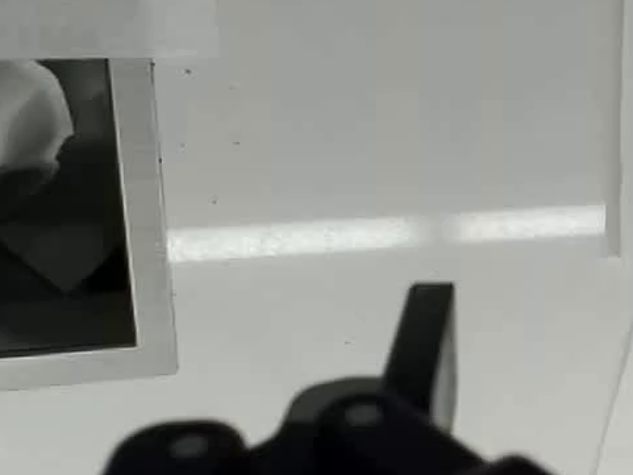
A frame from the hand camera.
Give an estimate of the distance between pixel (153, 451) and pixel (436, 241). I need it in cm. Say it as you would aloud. Thirty-nine centimetres.
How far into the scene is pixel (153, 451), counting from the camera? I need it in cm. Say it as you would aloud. Eleven centimetres.
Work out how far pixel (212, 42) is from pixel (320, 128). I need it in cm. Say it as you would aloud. Six centimetres.
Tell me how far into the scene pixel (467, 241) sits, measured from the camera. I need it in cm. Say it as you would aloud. Fifty centimetres.
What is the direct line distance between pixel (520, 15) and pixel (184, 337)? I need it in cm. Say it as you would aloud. Twenty-three centimetres.
